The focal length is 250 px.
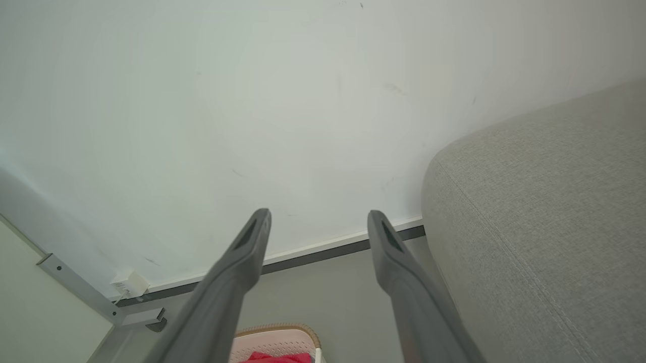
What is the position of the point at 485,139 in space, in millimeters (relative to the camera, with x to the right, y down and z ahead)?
(258, -97, 385)

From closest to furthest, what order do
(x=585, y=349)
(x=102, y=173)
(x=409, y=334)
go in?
(x=409, y=334), (x=585, y=349), (x=102, y=173)

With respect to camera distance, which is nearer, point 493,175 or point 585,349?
point 585,349

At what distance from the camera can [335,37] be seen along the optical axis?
0.476 m

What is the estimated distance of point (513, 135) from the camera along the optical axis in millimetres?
356

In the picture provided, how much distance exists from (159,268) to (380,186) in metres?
0.816

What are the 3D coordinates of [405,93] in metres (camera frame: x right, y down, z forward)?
(0.177, -0.229, 0.525)

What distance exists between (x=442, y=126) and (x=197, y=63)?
550 mm

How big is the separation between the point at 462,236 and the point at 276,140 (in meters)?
0.446

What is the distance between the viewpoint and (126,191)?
0.695 m

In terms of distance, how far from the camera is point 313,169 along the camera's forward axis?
63.3 cm

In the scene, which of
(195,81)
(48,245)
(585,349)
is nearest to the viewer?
(585,349)

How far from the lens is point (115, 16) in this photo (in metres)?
0.467

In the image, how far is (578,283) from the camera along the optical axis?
191 mm

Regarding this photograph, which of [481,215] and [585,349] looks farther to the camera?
[481,215]

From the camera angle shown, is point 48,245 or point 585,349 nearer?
point 585,349

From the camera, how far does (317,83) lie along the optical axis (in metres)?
0.523

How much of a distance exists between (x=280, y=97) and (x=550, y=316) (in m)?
0.551

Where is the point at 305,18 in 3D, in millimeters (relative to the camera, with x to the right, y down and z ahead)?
(-31, -346, 461)

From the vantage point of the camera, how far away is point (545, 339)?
0.194 m

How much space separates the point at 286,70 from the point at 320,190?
297mm

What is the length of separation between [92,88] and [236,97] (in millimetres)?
342

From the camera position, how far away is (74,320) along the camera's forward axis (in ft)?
2.261
